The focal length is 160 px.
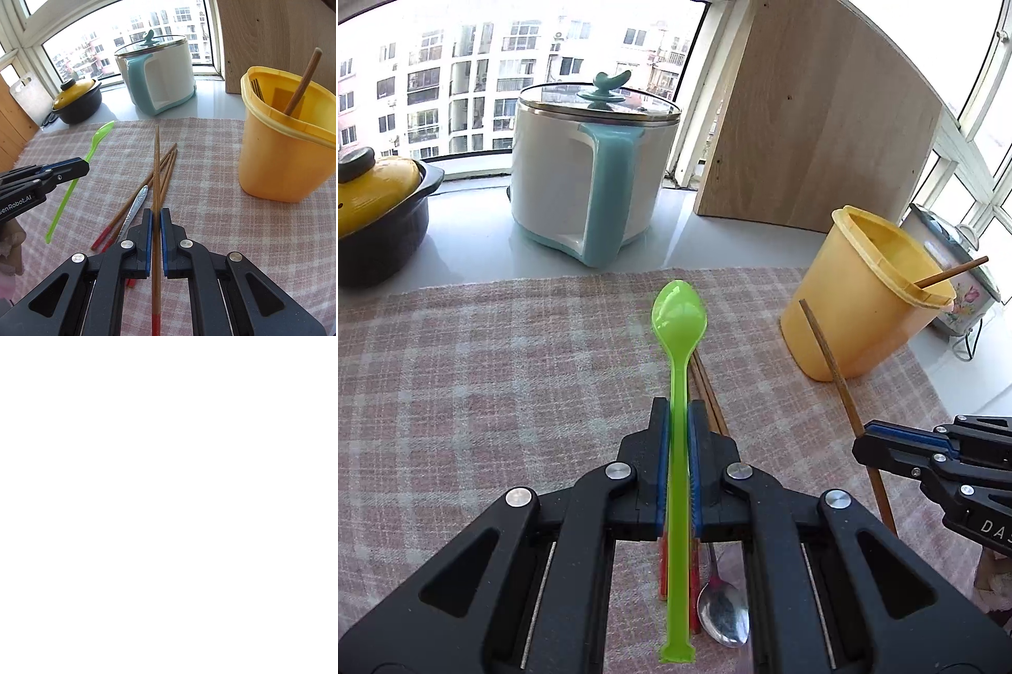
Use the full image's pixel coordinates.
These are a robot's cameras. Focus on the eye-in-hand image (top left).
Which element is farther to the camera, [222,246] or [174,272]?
[222,246]

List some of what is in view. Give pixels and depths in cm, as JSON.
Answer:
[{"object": "yellow utensil holder", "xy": [289, 160], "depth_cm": 11.2}, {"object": "metal spoon", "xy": [135, 207], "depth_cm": 22.0}, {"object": "yellow lid", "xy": [75, 93], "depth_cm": 33.8}, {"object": "wooden chopstick", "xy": [156, 168], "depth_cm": 14.8}]

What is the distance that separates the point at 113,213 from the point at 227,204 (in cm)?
16.4

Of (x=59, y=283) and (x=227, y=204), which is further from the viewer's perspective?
(x=227, y=204)

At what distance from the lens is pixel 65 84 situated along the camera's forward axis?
0.334 meters

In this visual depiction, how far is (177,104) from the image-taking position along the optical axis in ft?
1.106

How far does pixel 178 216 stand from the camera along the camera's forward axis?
0.204 metres

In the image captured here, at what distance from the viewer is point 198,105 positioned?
0.337 meters

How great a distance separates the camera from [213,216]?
196mm

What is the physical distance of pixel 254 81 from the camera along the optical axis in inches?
5.83

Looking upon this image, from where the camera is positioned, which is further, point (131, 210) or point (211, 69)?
point (211, 69)

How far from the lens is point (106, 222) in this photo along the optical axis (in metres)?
0.215

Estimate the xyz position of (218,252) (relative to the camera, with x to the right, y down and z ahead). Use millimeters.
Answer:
(64, 102, 168)

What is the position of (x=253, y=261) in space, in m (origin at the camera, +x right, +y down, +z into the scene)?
(0.108, 0.113, 0.151)

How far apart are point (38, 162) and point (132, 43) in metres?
0.420

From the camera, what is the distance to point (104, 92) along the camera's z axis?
489mm

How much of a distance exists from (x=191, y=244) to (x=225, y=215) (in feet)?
0.439

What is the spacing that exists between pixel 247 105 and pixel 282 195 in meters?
0.132
